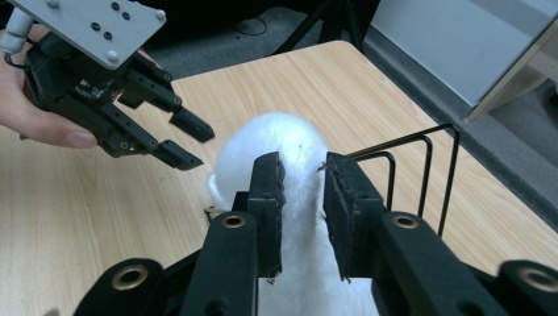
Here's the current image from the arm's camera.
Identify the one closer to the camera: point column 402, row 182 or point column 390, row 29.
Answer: point column 402, row 182
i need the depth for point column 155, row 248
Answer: 0.292 m
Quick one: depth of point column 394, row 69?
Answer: 1.510 m
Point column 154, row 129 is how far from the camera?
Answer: 0.381 m
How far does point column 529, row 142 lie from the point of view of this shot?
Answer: 1.274 m
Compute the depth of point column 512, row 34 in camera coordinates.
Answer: 1.056 m
